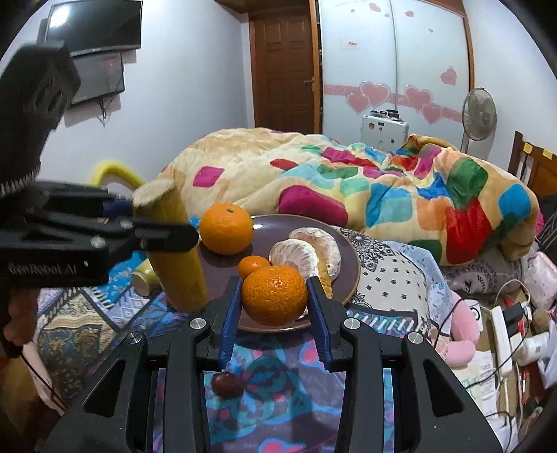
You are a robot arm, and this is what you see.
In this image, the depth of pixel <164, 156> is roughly 147 centimetres.
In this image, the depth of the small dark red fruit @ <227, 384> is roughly 13 centimetres.
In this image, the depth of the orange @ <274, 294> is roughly 10 centimetres.
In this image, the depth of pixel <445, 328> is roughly 28 centimetres.
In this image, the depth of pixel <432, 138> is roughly 71 centimetres.
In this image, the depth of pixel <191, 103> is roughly 159 centimetres.
